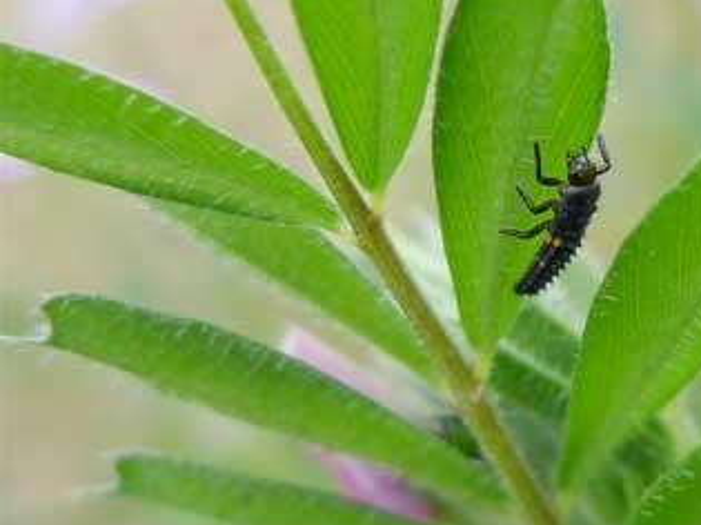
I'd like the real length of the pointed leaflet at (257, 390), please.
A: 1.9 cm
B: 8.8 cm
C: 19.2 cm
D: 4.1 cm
A: 1.9 cm

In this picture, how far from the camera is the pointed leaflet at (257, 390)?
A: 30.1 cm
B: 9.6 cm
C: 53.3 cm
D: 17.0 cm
B: 9.6 cm

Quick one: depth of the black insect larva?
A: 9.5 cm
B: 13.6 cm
A: 9.5 cm

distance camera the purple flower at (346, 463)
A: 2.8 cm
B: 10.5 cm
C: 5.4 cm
B: 10.5 cm

